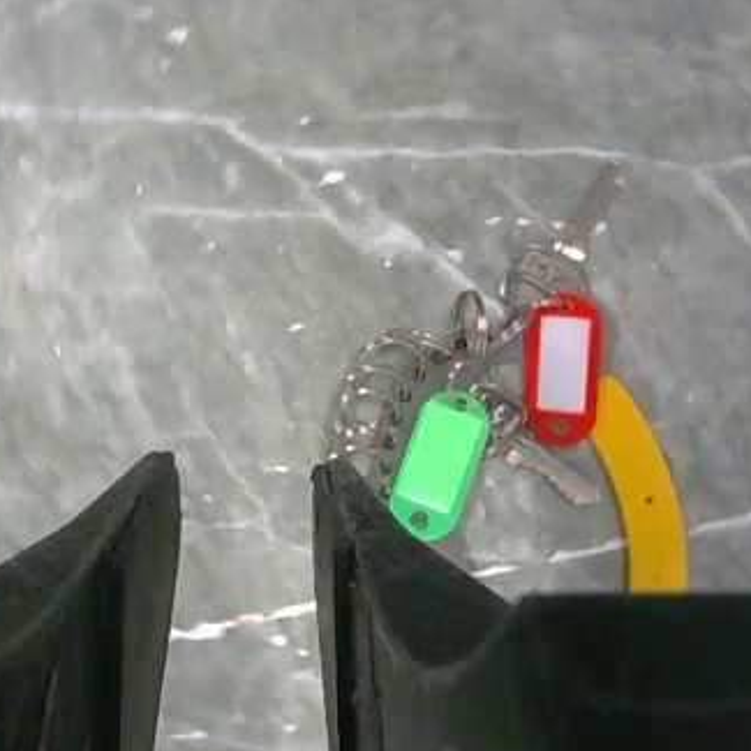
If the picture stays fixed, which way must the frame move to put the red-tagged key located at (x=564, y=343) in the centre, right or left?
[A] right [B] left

A

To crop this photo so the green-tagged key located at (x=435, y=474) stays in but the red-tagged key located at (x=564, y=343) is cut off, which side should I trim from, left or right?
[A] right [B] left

A

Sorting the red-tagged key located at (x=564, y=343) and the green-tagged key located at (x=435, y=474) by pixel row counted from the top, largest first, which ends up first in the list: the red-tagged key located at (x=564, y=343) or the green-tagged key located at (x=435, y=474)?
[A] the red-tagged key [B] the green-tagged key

B

